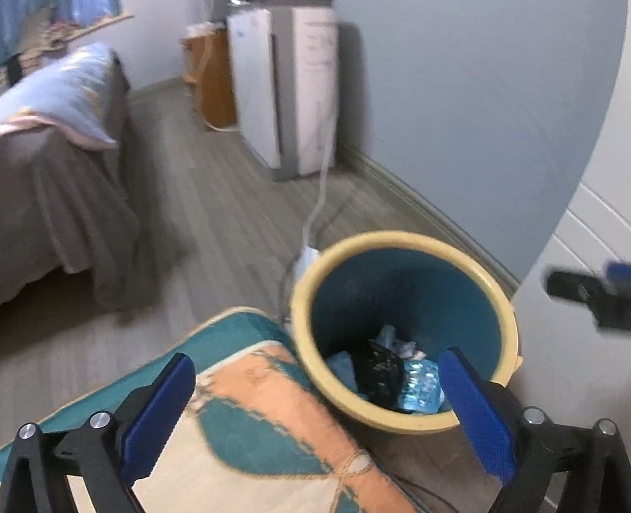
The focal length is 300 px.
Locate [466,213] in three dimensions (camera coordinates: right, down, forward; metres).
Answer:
(0.365, -0.107, 0.672)

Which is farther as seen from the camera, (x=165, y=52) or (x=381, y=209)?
(x=165, y=52)

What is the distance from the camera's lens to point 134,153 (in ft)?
4.115

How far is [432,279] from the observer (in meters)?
0.413

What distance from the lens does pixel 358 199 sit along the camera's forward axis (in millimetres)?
913

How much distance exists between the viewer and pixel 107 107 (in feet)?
2.704

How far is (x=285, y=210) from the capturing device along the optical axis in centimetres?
87.9

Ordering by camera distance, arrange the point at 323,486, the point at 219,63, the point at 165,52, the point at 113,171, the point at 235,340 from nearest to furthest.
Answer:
the point at 323,486 → the point at 235,340 → the point at 113,171 → the point at 219,63 → the point at 165,52

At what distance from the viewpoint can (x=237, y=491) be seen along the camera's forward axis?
20.7 cm

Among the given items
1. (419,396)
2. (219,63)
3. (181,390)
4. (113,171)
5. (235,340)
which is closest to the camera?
(181,390)

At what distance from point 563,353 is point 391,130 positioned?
0.710 m

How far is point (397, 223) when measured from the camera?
0.834 meters

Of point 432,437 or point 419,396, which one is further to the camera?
point 432,437

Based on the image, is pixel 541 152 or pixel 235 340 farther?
pixel 541 152

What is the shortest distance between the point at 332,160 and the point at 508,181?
2.085 feet

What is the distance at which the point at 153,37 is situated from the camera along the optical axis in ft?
6.580

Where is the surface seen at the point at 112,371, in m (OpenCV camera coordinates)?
(-0.435, 0.241, 0.511)

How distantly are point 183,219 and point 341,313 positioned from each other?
2.116 ft

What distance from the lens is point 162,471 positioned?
0.214m

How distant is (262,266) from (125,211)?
0.395 meters

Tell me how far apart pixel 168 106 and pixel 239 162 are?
4.288 feet

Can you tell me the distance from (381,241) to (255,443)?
286 mm

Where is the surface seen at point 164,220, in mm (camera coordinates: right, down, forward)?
(-467, -115, 859)
